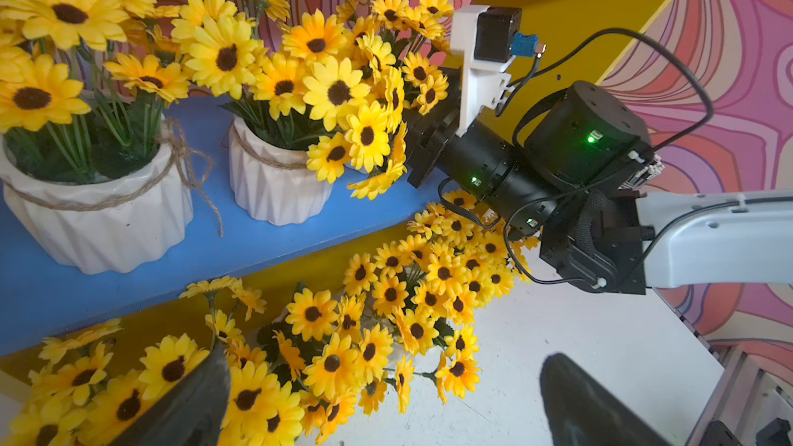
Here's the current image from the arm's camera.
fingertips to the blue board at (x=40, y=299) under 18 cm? no
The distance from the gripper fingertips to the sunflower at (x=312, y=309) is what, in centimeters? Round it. That's about 16 cm.
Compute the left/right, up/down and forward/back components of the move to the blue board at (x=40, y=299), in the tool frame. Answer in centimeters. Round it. Shift 21 cm to the left, 6 cm down and 9 cm forward.
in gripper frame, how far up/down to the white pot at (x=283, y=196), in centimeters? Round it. The TCP, moving up or down in gripper coordinates to center on the white pot at (x=283, y=196), needs to go 3 cm down.
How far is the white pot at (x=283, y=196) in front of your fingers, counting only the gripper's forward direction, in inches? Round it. 6 in from the fingertips.
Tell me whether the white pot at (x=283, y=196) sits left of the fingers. yes
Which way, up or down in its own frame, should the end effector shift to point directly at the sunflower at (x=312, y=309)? For pointing at the sunflower at (x=312, y=309), the required vertical shift in the tool frame is down.
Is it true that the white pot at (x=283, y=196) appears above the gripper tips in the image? Yes.
